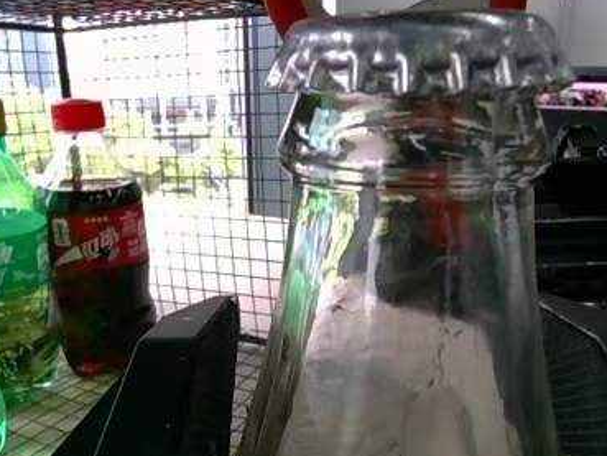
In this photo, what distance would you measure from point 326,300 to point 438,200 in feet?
0.058

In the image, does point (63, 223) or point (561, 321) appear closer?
point (561, 321)

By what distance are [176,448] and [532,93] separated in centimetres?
5.4

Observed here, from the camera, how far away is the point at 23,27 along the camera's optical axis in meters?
0.415

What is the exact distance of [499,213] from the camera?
0.075m

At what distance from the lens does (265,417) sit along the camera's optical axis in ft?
0.261

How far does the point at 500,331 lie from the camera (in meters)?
0.074

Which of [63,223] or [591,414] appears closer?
[591,414]

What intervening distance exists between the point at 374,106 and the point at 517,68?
0.016m

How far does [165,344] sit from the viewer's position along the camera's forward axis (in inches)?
3.13

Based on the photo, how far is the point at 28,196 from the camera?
0.340 m

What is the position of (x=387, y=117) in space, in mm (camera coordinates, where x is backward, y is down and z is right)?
(-72, -12, 9)

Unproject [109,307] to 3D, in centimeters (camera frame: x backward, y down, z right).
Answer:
(-37.3, 4.5, -11.0)

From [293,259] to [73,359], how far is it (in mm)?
333

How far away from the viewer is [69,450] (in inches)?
2.56

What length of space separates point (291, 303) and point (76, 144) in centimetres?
31.5

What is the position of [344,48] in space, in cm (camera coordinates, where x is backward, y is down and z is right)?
(-7.2, -1.9, 0.5)

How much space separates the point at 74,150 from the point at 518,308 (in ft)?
1.082

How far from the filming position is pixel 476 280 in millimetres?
74

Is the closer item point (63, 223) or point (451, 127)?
point (451, 127)

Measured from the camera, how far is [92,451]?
2.54 inches
